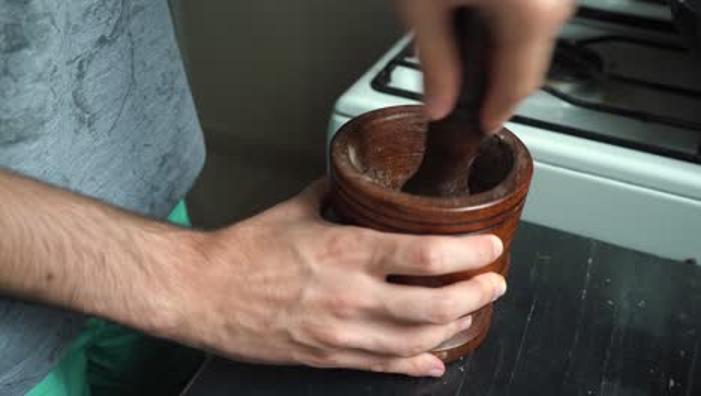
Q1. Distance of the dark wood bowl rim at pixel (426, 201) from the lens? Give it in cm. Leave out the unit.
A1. 57

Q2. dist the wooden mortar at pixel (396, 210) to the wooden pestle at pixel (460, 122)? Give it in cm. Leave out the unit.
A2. 6

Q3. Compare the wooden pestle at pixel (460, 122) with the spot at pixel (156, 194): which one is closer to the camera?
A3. wooden pestle at pixel (460, 122)

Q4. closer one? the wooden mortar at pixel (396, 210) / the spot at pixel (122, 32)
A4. wooden mortar at pixel (396, 210)

